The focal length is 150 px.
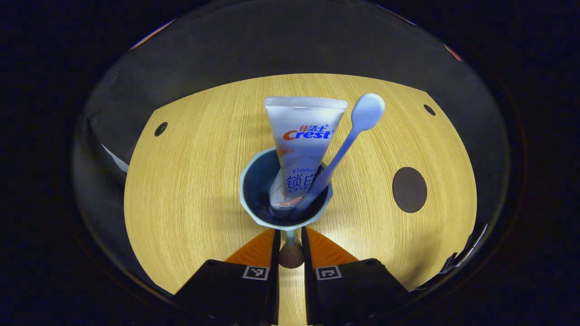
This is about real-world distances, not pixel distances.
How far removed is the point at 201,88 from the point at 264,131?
1.054ft

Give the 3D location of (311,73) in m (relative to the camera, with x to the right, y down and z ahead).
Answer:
(0.066, -0.323, 0.353)

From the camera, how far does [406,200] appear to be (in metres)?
0.191

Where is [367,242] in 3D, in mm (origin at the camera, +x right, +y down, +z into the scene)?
(123, 135, 174)

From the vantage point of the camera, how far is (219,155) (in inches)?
9.78

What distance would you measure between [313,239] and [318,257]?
0.028m

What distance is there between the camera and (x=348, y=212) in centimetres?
19.6

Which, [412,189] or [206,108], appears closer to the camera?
[412,189]

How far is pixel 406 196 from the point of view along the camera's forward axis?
193 mm

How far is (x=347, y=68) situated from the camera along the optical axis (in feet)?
1.052

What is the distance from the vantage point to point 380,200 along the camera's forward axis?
0.199 m

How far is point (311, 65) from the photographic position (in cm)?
31.6

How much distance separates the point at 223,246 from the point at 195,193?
118mm

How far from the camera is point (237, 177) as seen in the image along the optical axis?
23.0 cm

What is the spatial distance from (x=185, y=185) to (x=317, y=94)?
1.228 ft

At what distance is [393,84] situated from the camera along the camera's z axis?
34.1 cm

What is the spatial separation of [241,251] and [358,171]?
210mm

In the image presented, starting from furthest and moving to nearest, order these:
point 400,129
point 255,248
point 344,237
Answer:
point 400,129 > point 344,237 > point 255,248

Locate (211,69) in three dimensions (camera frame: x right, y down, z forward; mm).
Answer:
(-220, -311, 279)

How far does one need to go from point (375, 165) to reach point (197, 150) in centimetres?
34.6

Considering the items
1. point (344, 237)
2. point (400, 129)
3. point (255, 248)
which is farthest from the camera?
point (400, 129)

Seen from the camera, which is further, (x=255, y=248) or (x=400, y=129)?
(x=400, y=129)

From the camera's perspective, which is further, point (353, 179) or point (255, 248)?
point (353, 179)
